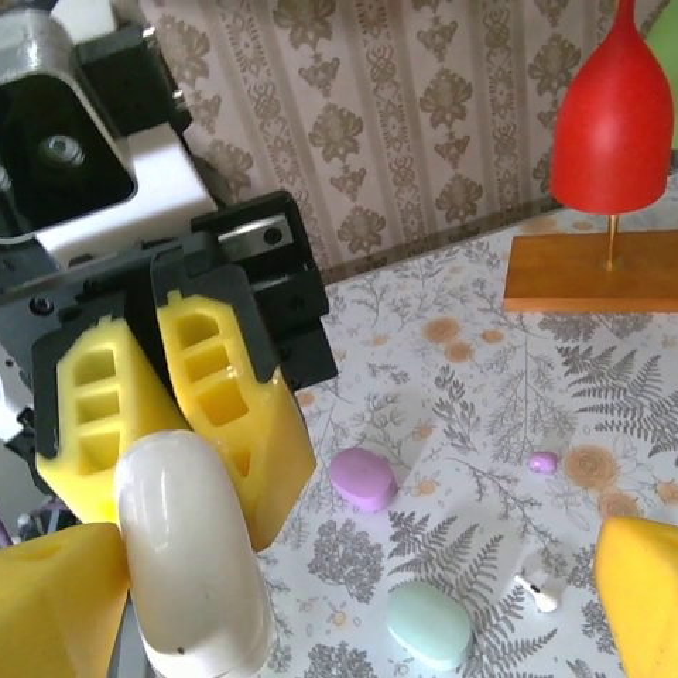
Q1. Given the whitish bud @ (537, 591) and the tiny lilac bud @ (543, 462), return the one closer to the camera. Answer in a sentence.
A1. Of the whitish bud @ (537, 591) and the tiny lilac bud @ (543, 462), the shallower in depth is the whitish bud.

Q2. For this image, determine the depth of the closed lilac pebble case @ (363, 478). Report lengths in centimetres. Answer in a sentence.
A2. The distance between the lens and the closed lilac pebble case @ (363, 478) is 44.5 cm.

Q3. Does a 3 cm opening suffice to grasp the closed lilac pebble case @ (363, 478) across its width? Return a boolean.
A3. False

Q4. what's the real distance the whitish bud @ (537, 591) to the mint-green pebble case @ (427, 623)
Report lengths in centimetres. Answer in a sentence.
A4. Between the whitish bud @ (537, 591) and the mint-green pebble case @ (427, 623), the distance is 7.7 cm.

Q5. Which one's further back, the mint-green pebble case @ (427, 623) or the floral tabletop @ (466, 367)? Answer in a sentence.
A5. Between the floral tabletop @ (466, 367) and the mint-green pebble case @ (427, 623), the one that lies farther from the camera is the floral tabletop.

